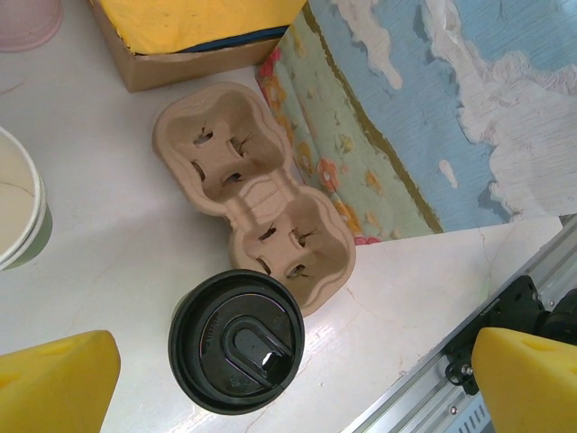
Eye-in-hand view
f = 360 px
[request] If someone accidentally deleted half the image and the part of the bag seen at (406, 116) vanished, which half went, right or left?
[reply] Right.
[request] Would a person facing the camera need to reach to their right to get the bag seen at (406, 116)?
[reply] No.
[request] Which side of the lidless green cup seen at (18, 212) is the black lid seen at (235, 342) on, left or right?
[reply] Right.
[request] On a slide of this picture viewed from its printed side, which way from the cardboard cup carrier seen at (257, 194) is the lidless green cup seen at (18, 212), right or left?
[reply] Left.
